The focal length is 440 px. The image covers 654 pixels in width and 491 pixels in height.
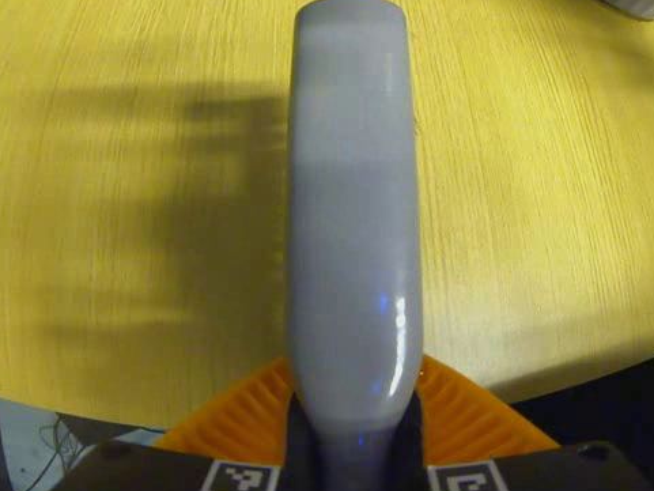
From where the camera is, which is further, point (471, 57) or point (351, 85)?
point (471, 57)

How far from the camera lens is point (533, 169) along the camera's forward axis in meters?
0.241

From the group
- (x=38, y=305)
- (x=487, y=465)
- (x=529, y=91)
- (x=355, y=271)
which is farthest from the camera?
(x=529, y=91)

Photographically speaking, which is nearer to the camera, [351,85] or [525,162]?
[351,85]

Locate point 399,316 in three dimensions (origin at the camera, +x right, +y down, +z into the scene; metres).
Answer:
(0.018, 0.022, 0.112)

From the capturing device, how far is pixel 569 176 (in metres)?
0.243

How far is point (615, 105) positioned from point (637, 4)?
0.446ft

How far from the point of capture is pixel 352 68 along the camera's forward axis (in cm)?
11.8

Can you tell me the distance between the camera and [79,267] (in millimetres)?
208

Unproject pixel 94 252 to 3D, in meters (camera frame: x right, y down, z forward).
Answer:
(-0.124, 0.010, 0.210)

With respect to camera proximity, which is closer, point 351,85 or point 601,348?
point 351,85

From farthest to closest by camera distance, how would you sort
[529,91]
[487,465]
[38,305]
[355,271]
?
[529,91], [38,305], [355,271], [487,465]

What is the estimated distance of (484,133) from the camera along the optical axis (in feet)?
0.796

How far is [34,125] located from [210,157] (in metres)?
0.122

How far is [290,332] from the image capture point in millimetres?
118

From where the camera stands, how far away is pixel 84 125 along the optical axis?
22.1 cm

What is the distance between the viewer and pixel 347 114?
117mm

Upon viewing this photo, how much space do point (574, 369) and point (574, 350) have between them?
14mm

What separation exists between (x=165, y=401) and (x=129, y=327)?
4.7 centimetres

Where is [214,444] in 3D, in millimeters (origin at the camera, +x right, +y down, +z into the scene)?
(-29, 59, 99)

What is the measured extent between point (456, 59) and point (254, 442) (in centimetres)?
26.7

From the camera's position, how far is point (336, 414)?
11.0 cm

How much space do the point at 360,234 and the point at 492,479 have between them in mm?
76
